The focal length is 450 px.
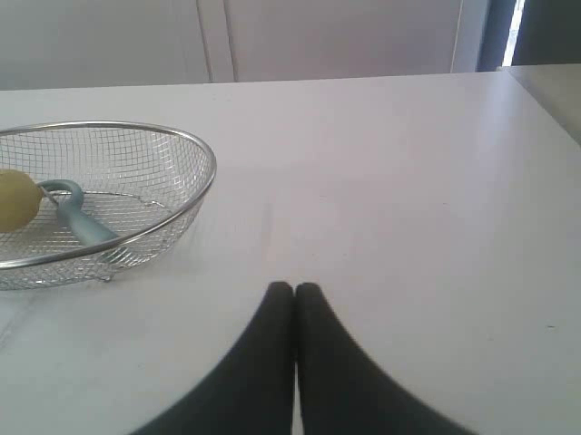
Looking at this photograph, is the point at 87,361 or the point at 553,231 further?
the point at 553,231

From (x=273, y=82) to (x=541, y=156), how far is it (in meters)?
0.40

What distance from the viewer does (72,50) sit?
1082 millimetres

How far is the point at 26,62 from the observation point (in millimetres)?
1100

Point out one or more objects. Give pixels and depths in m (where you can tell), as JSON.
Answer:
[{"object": "basket", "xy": [195, 194]}, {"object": "peeler", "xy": [86, 227], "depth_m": 0.392}, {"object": "lemon", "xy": [16, 200], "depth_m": 0.389}]

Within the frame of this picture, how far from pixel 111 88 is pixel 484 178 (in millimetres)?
582

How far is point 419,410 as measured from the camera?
6.4 centimetres

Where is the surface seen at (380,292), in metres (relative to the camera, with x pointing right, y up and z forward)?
(0.067, -0.069, 0.331)

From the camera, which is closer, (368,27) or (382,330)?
(382,330)

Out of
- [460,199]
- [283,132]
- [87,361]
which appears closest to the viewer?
[87,361]

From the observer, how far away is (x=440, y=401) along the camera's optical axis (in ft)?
0.85

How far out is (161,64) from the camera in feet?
3.62

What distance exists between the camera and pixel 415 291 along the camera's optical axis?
0.33m

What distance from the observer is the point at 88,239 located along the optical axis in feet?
1.25

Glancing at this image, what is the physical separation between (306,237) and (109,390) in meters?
0.19

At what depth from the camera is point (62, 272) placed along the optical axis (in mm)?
306

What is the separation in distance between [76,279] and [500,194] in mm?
374

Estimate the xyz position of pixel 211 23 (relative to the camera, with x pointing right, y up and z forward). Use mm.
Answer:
(-183, 411, 1048)
